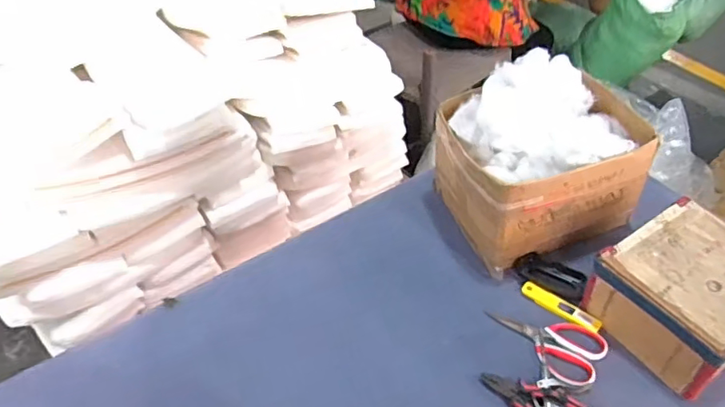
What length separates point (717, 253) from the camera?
77.7 cm

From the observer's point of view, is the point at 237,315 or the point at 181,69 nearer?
the point at 237,315

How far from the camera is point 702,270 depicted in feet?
2.450

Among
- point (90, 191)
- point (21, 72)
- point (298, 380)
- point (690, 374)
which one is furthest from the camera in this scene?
point (21, 72)

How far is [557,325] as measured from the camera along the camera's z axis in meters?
0.836

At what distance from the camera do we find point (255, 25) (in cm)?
149.7

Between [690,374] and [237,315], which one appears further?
[237,315]

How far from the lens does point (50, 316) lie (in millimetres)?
1403

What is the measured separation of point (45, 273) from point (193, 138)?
1.468 feet

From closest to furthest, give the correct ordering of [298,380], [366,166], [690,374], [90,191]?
[690,374] → [298,380] → [90,191] → [366,166]

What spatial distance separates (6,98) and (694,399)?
4.947ft

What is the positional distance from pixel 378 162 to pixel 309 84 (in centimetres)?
34.8

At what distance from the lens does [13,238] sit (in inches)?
49.40

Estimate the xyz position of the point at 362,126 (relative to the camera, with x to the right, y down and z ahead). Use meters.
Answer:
(0.010, -0.217, 1.642)

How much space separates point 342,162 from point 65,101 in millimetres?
682

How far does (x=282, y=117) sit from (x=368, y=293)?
73.9 cm

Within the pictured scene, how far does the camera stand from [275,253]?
39.76 inches

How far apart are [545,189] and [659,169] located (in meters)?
1.110

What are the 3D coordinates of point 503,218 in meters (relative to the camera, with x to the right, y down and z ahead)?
(0.220, 0.024, 0.846)

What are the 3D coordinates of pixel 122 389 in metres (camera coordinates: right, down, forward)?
(-0.353, 0.282, 0.884)

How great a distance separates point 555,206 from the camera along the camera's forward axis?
0.855 metres

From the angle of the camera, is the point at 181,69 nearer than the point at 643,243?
No

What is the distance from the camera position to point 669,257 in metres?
0.772
